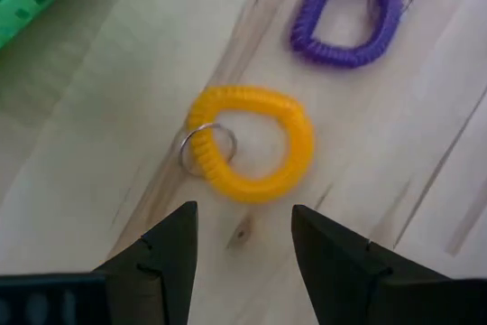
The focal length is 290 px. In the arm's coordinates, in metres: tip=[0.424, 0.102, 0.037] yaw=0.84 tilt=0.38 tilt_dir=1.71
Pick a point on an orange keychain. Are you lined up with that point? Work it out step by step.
Orange keychain: at (249, 142)
Where the gripper would land: (233, 205)
Gap right in the image ≈ 0.007 m
Gap up in the image ≈ 0.028 m
Image right, in the arm's axes = (cos(yaw), sin(yaw)) = (cos(0.84), sin(0.84)) = (0.667, 0.745)
Image up, in the arm's axes = (-sin(yaw), cos(yaw)) = (-0.745, 0.667)
Move = gap right * image right + gap up * image up = 0.007 * (0.667, 0.745) + 0.028 * (-0.745, 0.667) = (-0.016, 0.024) m
New position = tip + move = (0.424, 0.102) + (-0.016, 0.024) = (0.408, 0.126) m
Length of the move = sqrt((-0.016)^2 + 0.024^2) = 0.029 m
Lined up (within 0.02 m)? 0.029 >= 0.02, so no
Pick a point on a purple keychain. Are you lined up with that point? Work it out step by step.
Purple keychain: at (346, 37)
Where the gripper would land: (233, 205)
Gap right in the image ≈ 0.052 m
Gap up in the image ≈ 0.076 m
Image right, in the arm's axes = (cos(yaw), sin(yaw)) = (cos(0.84), sin(0.84)) = (0.667, 0.745)
Image up, in the arm's axes = (-sin(yaw), cos(yaw)) = (-0.745, 0.667)
Move = gap right * image right + gap up * image up = 0.052 * (0.667, 0.745) + 0.076 * (-0.745, 0.667) = (-0.022, 0.089) m
New position = tip + move = (0.424, 0.102) + (-0.022, 0.089) = (0.402, 0.191) m
Length of the move = sqrt((-0.022)^2 + 0.089^2) = 0.092 m
Lined up (within 0.02 m)? 0.092 >= 0.02, so no
